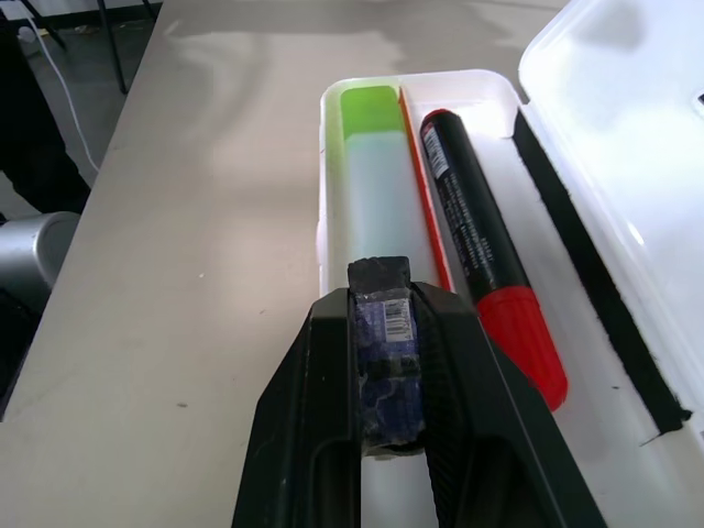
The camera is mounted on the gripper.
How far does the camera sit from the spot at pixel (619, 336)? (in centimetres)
12.6 centimetres
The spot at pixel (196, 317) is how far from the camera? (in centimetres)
15.0 centimetres
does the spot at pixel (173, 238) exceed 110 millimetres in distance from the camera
Yes
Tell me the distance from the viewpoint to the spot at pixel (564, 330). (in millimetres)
133 millimetres
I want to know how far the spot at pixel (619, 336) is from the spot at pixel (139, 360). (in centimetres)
14.9 centimetres
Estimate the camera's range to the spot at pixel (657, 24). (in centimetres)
13.9 centimetres
